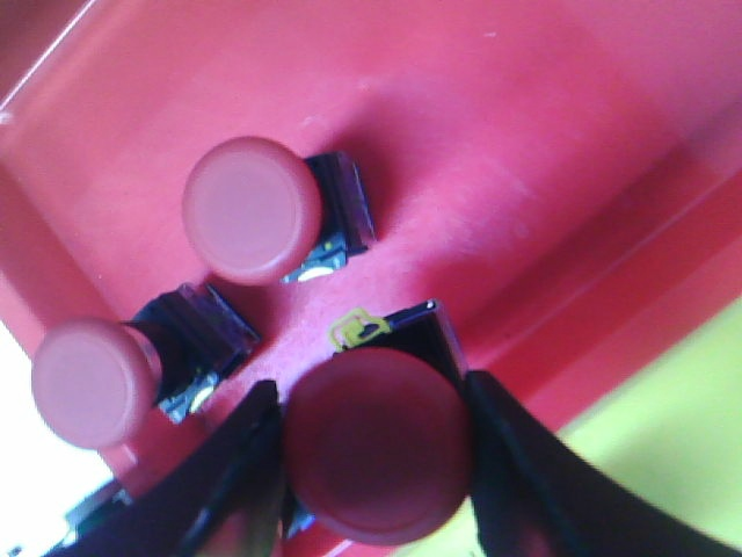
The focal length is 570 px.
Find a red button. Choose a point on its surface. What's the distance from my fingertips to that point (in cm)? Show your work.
Where the fingertips would meet: at (382, 422), depth ≈ 11.7 cm
Red button: at (377, 428), depth ≈ 10.3 cm
Forward = object depth - fingertip depth = 10.3 - 11.7 = -1.4 cm
Right of the fingertips ≈ -0.1 cm
Down from the fingertips ≈ -0.3 cm
Distance = √(forward² + right² + down²) = √((-1.4)² + (-0.1)² + (-0.3)²) = 1.4 cm
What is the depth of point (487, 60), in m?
0.207
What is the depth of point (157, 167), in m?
0.239
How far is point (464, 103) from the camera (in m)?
0.210
